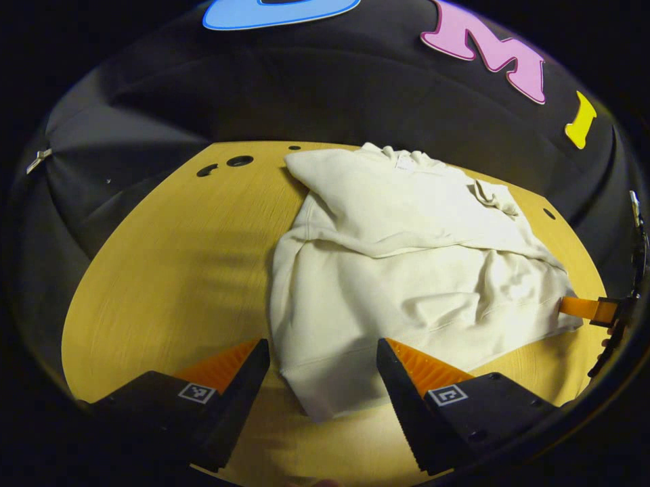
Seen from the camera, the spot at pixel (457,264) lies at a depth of 223 millimetres.
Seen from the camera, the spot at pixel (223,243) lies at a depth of 225 millimetres.
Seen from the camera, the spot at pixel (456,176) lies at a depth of 382 millimetres.
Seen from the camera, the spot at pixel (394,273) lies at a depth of 210 millimetres.
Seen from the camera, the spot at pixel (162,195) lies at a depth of 295 millimetres.
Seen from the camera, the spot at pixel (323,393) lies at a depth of 122 millimetres.
